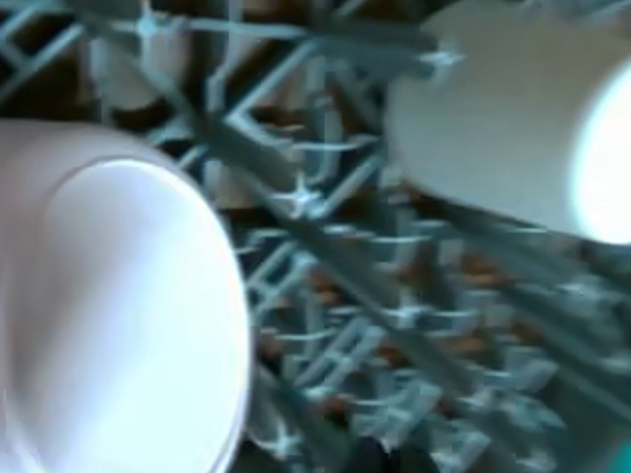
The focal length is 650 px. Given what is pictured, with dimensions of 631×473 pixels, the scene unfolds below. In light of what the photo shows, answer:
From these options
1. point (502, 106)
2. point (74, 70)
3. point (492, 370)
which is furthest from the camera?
point (492, 370)

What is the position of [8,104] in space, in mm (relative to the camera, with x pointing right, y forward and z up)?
(-90, 202, 39)

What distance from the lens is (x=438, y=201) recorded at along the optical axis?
28.1 cm

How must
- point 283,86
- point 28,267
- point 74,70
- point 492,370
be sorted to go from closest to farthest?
point 28,267 → point 74,70 → point 283,86 → point 492,370

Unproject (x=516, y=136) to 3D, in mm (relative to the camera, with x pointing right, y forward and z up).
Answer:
(56, 174, 28)

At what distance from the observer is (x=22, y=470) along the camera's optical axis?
13.3cm

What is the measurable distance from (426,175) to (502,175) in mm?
42

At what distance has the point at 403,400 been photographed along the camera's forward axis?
0.307 metres

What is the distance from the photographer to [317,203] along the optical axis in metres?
0.251

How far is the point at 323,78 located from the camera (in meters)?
0.238

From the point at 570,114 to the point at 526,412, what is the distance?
9.45 inches

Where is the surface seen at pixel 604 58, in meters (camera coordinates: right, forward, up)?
(0.075, 0.161, 0.046)

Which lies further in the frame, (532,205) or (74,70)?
(74,70)

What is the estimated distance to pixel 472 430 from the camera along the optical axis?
33.6 centimetres

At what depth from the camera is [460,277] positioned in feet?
0.961

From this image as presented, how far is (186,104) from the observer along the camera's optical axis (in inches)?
8.77

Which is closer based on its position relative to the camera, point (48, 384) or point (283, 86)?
point (48, 384)

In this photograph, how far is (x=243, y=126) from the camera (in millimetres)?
230

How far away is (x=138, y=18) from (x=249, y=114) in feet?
0.186

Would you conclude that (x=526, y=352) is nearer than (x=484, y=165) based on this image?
No

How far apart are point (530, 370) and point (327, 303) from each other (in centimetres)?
14.3

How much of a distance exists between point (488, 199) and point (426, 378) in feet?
0.428

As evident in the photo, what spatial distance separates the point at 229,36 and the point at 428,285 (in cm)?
14.1
